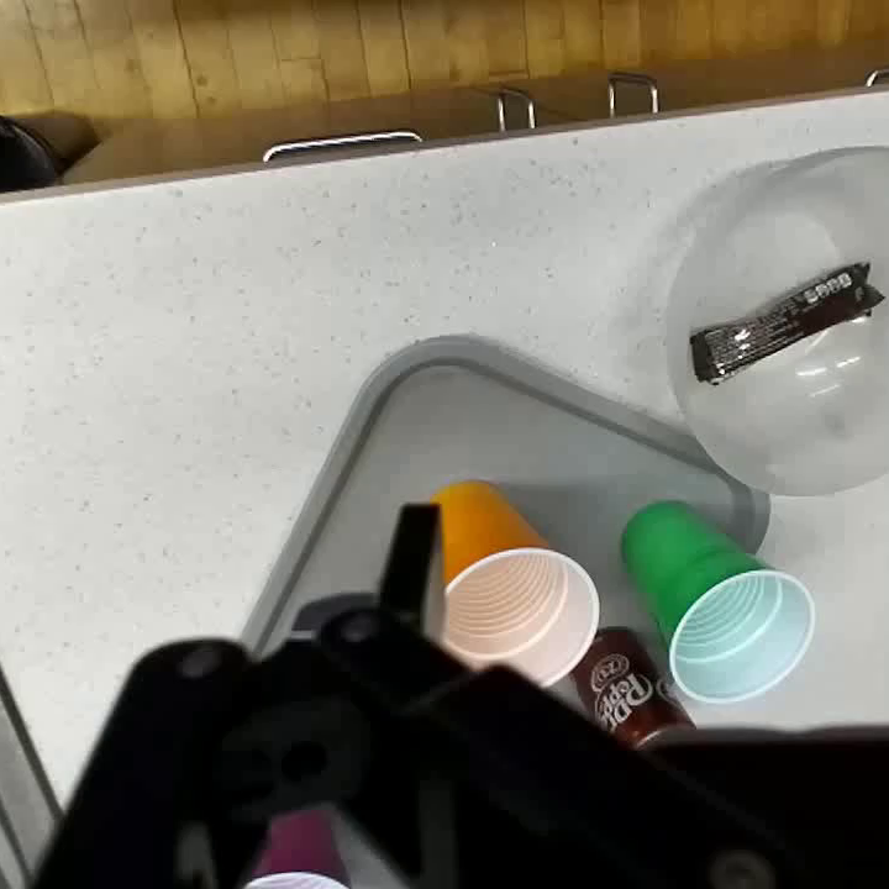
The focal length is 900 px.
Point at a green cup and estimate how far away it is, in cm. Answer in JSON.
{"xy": [725, 646], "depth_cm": 56.6}
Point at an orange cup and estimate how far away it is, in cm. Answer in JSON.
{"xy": [522, 590], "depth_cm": 52.8}
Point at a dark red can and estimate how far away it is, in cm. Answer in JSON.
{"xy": [632, 708], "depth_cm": 56.8}
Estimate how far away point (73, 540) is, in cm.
51.4
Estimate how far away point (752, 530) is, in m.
0.626
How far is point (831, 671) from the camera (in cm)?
72.5
